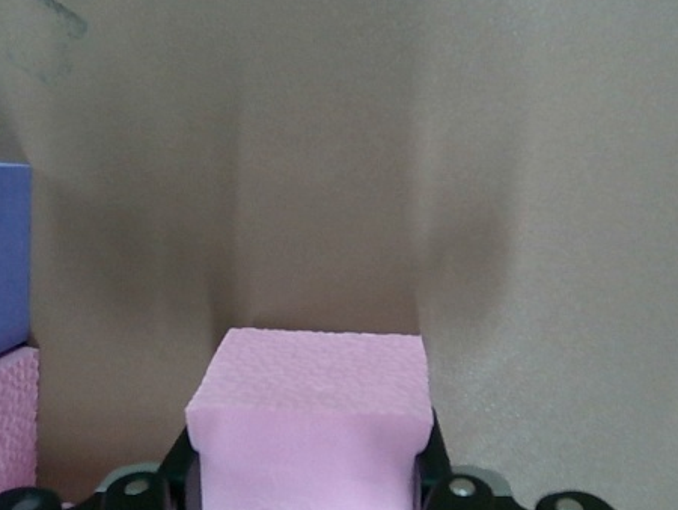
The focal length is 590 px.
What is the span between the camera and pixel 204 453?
0.137 m

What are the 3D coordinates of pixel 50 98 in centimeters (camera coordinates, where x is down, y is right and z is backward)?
(-5.0, -9.2, -18.5)

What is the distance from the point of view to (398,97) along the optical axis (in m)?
0.174

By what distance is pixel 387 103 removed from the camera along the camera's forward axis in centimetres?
17.5

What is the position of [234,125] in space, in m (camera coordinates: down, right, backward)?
(-0.040, -0.032, -0.181)

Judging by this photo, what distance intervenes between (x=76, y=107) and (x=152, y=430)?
0.109m

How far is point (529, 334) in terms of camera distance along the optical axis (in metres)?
0.181

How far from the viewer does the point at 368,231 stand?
0.595 feet

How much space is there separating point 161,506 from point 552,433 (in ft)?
0.413

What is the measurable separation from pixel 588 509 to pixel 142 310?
14.3cm

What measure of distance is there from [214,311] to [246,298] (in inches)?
0.46

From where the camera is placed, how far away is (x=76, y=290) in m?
0.195

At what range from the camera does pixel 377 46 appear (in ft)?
0.565

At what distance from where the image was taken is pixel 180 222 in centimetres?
18.7

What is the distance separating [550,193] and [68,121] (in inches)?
6.00

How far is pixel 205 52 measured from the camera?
0.584ft

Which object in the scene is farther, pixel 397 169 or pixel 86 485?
pixel 86 485

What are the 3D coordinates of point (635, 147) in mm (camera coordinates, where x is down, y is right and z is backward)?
(-32, 87, -169)

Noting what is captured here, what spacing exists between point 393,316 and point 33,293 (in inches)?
4.72

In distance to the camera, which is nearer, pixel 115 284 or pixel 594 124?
pixel 594 124
